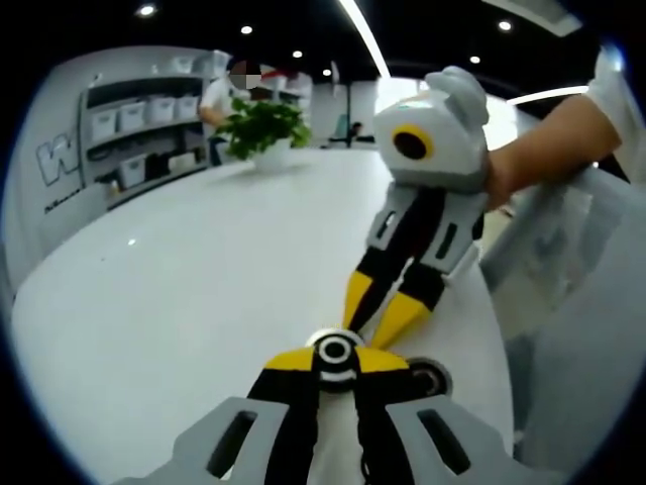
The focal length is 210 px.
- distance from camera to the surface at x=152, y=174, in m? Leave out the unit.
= 1.485
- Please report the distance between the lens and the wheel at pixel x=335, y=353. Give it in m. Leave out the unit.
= 0.123
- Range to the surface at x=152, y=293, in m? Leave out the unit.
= 0.183
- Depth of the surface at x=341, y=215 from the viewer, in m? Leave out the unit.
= 0.368
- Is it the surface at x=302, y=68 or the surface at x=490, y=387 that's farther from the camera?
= surface at x=302, y=68
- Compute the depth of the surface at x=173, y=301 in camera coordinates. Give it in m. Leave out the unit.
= 0.177
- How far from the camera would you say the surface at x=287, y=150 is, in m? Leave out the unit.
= 0.729
